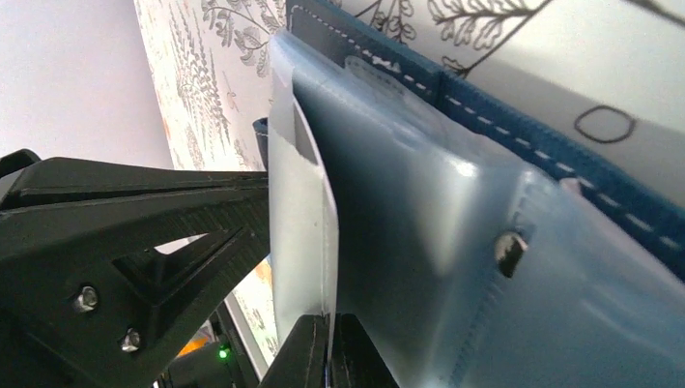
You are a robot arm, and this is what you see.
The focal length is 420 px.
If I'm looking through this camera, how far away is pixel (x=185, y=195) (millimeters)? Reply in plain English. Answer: About 116 mm.
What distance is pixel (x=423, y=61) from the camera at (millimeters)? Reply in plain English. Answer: The camera is 69 mm from pixel (x=423, y=61).
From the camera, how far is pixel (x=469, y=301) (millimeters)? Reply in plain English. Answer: Roughly 63 mm.
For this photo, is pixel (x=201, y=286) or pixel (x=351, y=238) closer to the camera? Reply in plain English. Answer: Pixel (x=351, y=238), it seems.
